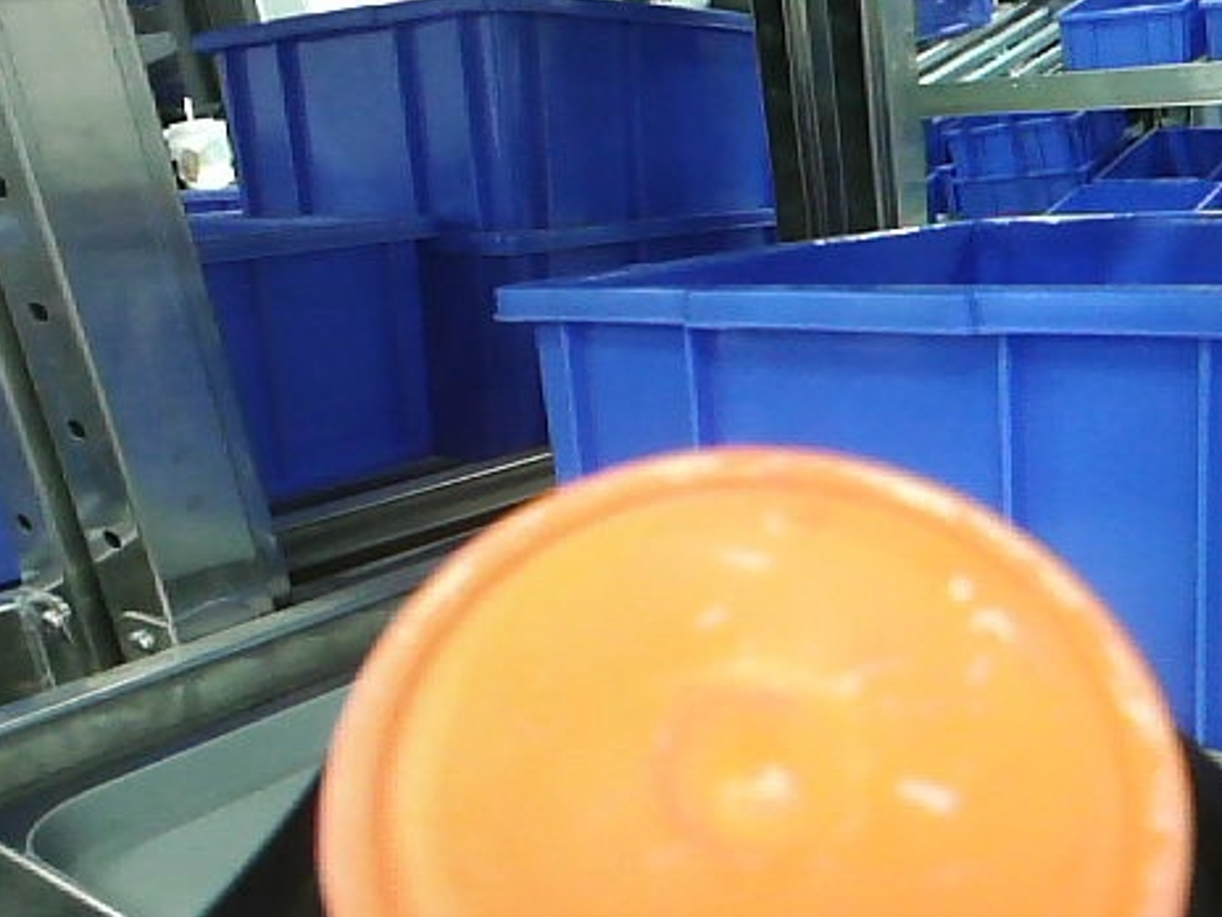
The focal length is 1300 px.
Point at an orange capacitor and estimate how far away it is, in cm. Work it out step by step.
Location: (757, 786)
Edges: (325, 787), (1189, 787)
Size in the image = 1189 − 325 = 864 px
Real size ≈ 5.6 cm
Distance from the camera = focal length × real size ÷ size in the image = 1300 × 5.6 ÷ 864 = 8.4 cm
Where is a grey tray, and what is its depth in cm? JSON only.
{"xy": [183, 826], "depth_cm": 47.4}
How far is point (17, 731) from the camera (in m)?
0.508
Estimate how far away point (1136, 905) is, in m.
0.078
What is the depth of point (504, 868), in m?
0.079
